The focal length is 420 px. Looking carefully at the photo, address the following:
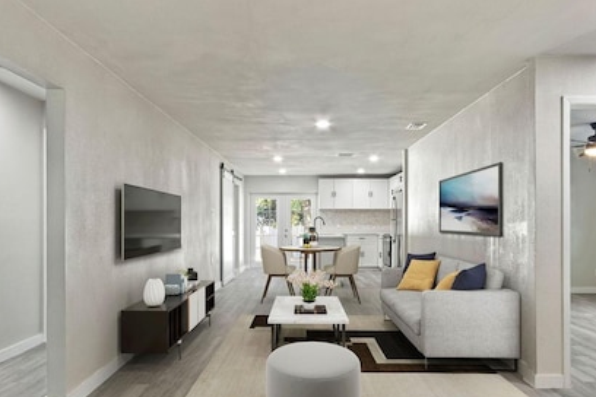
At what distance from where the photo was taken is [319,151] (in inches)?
287

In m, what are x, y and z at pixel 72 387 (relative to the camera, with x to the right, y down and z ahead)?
(-1.58, 1.33, 2.90)

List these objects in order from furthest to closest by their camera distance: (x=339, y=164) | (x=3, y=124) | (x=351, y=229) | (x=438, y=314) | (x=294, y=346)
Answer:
(x=351, y=229), (x=339, y=164), (x=3, y=124), (x=438, y=314), (x=294, y=346)

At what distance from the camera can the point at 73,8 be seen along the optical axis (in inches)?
104

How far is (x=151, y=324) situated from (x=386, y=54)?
291 cm

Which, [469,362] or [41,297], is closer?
[469,362]

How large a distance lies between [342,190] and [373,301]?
4.60 meters

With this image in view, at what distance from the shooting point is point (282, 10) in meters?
2.60

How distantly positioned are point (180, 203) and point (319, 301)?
2161mm

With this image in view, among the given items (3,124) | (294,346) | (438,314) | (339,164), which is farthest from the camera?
(339,164)

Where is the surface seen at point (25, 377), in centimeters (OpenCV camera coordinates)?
(-229, 152, 351)

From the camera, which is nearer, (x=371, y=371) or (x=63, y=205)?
(x=63, y=205)

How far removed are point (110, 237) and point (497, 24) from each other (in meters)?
3.29

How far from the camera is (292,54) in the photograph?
3.21 m

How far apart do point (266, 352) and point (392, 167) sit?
6.22m

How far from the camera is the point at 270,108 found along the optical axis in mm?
4644

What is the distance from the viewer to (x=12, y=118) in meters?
4.31

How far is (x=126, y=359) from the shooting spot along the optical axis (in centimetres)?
377

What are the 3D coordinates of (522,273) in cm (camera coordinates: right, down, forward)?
(187, 63, 339)

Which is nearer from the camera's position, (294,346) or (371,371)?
(294,346)

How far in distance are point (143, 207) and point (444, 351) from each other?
305 centimetres

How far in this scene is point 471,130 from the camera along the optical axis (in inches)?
179

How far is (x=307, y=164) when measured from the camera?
29.3ft
